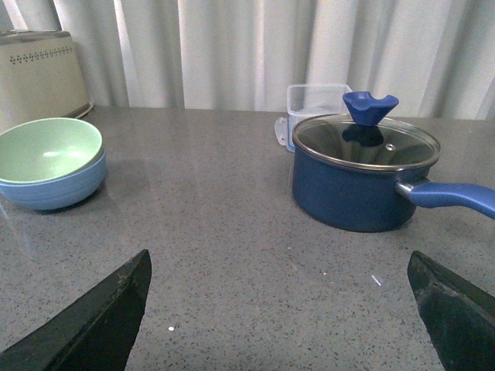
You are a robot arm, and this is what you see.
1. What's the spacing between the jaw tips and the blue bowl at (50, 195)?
13.7 inches
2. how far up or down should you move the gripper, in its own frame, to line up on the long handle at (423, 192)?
3.0 inches down
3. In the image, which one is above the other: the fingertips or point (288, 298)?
The fingertips
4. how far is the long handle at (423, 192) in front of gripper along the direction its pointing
6.7 inches
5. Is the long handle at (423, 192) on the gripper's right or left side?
Right
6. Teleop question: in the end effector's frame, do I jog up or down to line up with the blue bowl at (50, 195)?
Down
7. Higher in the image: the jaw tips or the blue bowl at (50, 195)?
The blue bowl at (50, 195)
